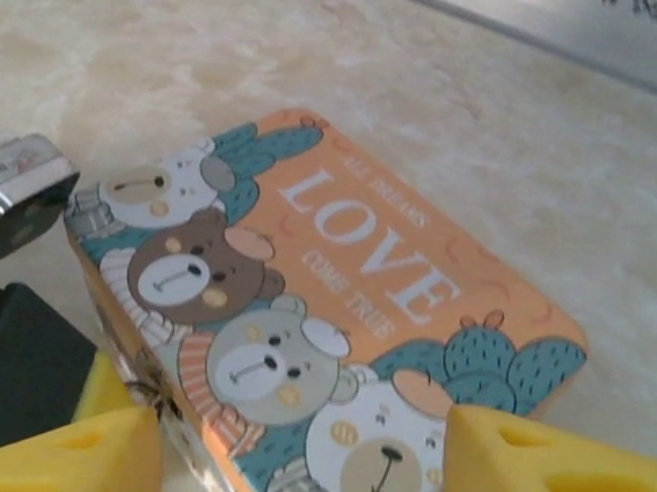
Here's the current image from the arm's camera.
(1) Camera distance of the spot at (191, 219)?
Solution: approx. 25.2 centimeters
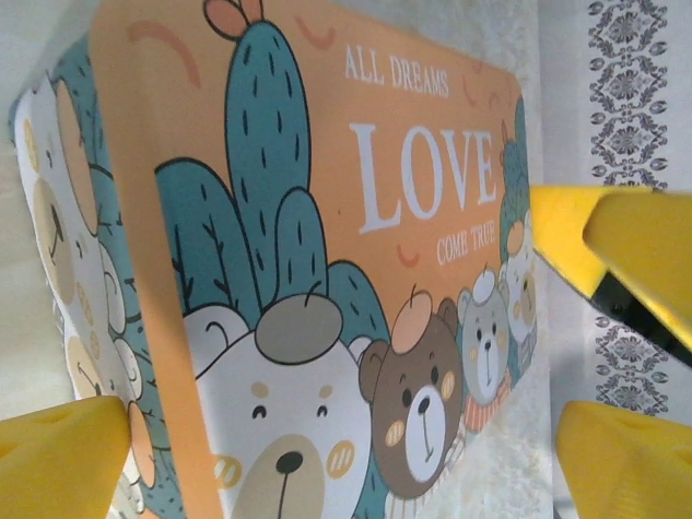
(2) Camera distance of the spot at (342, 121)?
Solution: approx. 8.9 centimeters
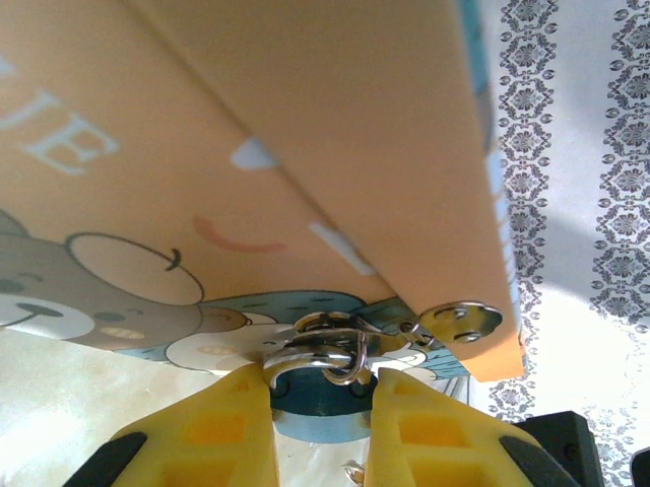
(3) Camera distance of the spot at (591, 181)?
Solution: approx. 55.0 centimeters
